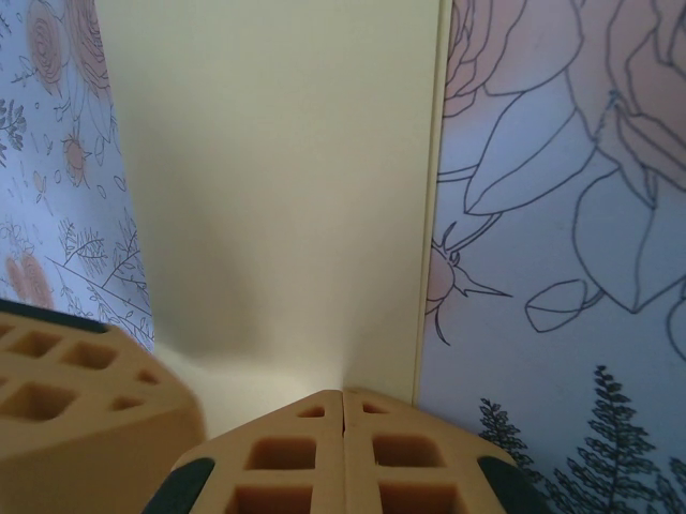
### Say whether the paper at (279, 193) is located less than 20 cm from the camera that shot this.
Yes

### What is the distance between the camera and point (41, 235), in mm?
198 mm

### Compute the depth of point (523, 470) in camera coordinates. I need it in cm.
7.0 cm

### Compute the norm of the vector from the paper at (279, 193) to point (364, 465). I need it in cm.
5.4 cm

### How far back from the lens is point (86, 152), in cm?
14.1 cm

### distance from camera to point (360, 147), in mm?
72 mm

